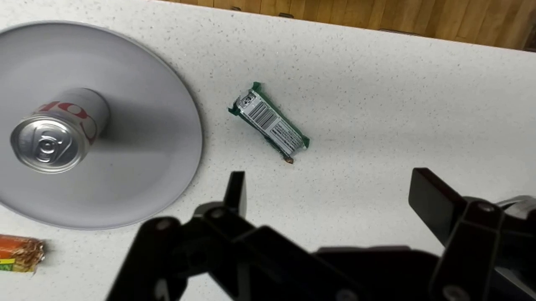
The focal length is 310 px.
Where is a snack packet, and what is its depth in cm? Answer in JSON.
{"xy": [19, 253], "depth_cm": 39.5}
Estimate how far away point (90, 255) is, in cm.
45.1
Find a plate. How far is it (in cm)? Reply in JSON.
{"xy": [142, 180], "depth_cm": 41.4}
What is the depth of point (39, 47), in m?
0.318
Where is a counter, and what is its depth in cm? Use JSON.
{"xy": [418, 105], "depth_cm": 47.3}
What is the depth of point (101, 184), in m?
0.402
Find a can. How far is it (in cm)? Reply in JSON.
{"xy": [67, 123], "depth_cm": 26.5}
